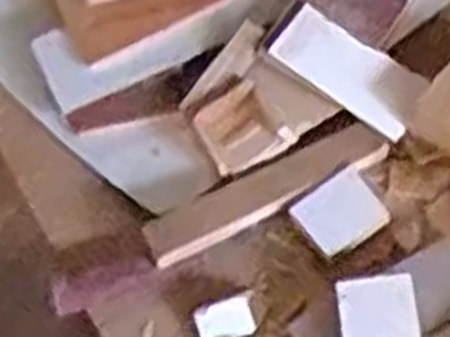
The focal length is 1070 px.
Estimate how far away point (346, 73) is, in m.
0.736
